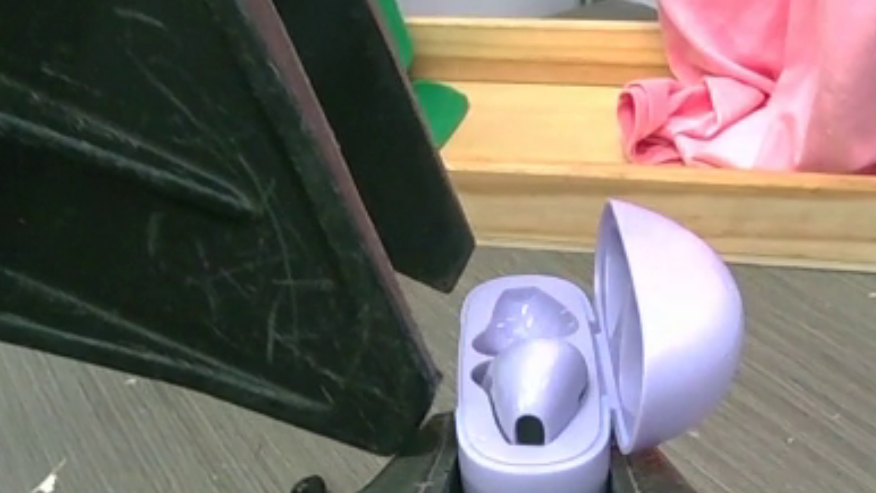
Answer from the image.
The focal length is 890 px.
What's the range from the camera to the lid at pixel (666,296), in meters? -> 0.112 meters.
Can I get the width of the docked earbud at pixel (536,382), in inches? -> 0.5 inches.
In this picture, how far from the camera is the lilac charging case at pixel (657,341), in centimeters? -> 10.7 centimeters.
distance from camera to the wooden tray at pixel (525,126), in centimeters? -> 64.0 centimeters.
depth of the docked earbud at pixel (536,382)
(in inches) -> 4.5 inches.
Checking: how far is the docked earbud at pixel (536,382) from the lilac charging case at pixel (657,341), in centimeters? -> 1.8 centimeters.
